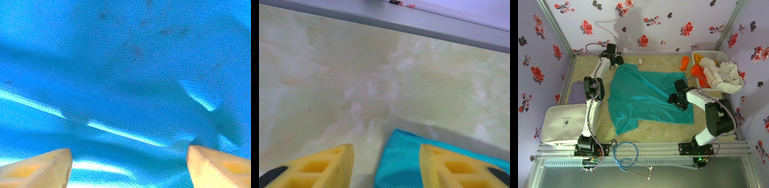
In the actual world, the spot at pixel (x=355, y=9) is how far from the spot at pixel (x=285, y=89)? 8.8 cm
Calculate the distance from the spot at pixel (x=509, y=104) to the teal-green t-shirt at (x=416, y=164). 11.4 cm
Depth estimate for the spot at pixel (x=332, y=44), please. 11.8 cm
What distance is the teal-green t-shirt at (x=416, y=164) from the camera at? 12.0 cm
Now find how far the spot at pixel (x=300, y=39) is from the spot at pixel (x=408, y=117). 10.2 cm
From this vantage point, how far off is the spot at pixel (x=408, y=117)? 12.6 cm
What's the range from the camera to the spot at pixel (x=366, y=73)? 12.2 cm
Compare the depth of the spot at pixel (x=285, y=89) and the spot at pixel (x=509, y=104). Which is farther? The spot at pixel (x=509, y=104)
